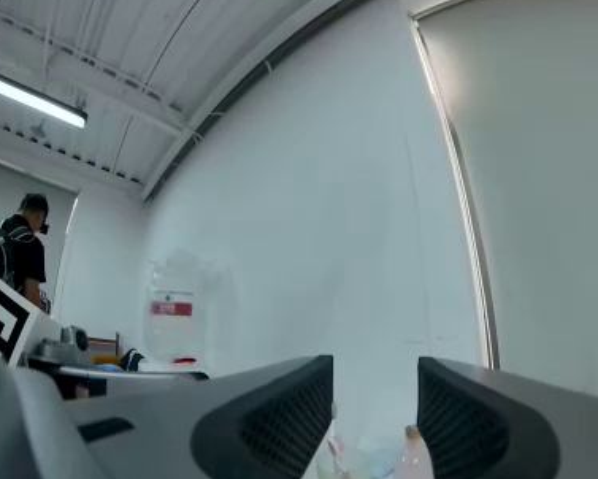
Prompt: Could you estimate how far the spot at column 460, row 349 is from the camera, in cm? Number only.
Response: 36.5

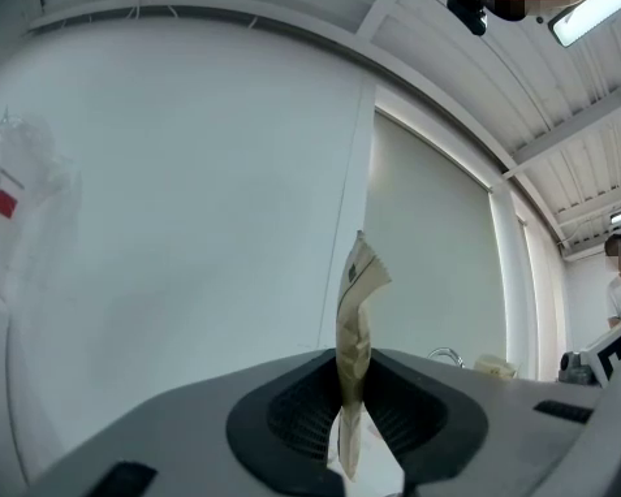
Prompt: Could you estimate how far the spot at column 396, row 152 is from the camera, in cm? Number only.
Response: 119.6

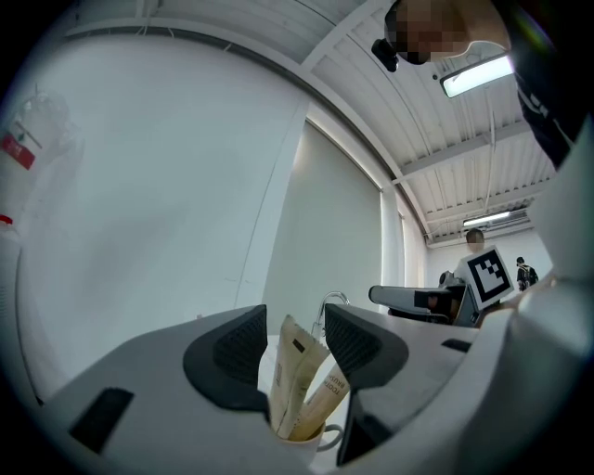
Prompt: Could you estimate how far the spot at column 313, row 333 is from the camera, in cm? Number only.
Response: 53.4

